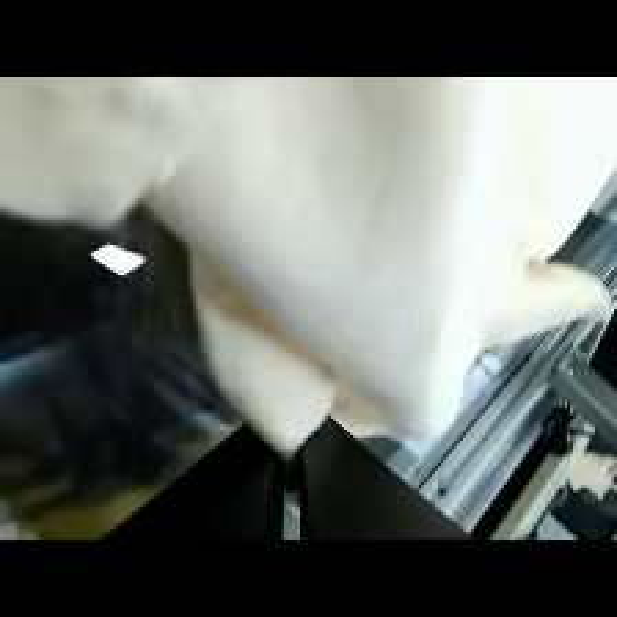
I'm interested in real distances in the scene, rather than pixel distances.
> Distance, the spot at pixel <612, 417> to the spot at pixel <483, 455>?
around 10.0 centimetres
> Is the spot at pixel <483, 455> further away from the camera than the spot at pixel <560, 447>? Yes or no?
no
> Could you estimate how far the spot at pixel <612, 417> is from the camera?
around 45.6 centimetres
